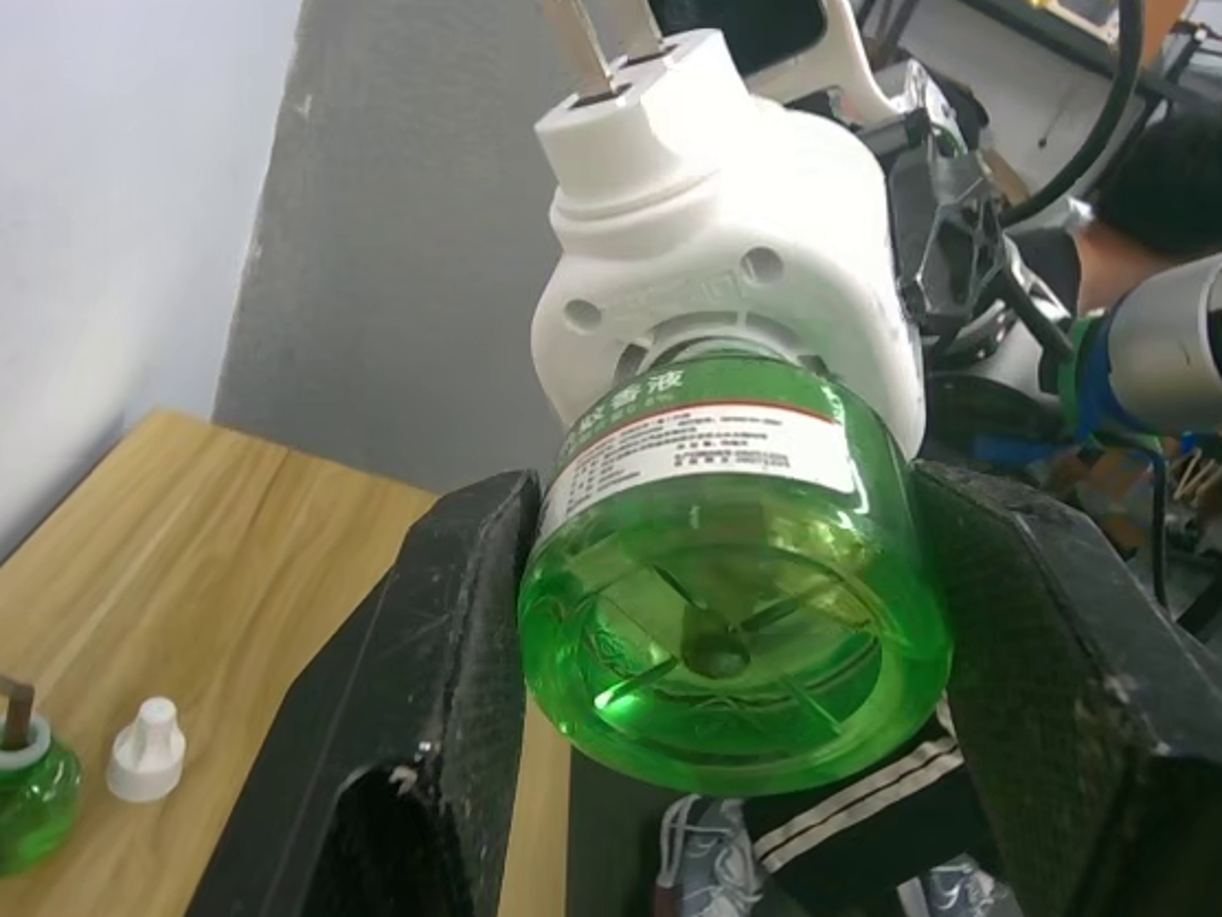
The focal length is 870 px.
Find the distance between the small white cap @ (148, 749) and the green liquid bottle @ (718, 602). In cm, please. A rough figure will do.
approximately 35 cm
